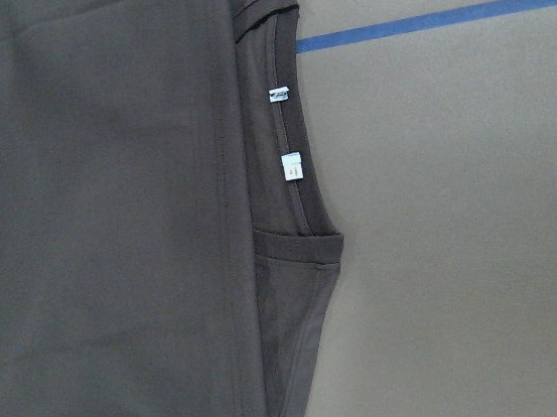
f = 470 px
Prompt: What distance separates the spot at pixel <65, 136> from the camera? Give it in cm. Answer in JSON.
Response: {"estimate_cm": 38.1}

Prompt: What distance separates the spot at pixel <11, 21> from the camera? Give it in cm. Answer in JSON.
Response: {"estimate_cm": 41.2}

Prompt: What distance separates the spot at pixel <1, 133> from the camera? Give it in cm. Answer in JSON.
Response: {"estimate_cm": 40.1}

Prompt: What distance separates the spot at pixel <124, 153> from the camera? Give it in cm. Answer in JSON.
Response: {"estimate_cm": 36.3}

Prompt: What distance separates the spot at pixel <145, 131> from the camera? Give it in cm. Answer in JSON.
Response: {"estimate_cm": 36.0}

Prompt: What distance separates the spot at pixel <267, 323> from the camera? Give it in cm. Answer in JSON.
Response: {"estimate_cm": 31.8}

Prompt: What's the depth of the spot at pixel <162, 333> in this frame? Give it in cm. Answer in JSON.
Response: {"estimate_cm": 33.7}

Prompt: distance from the spot at pixel <65, 136> to the spot at pixel <162, 333>? Give it in cm. Answer in JSON.
Response: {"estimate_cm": 18.0}

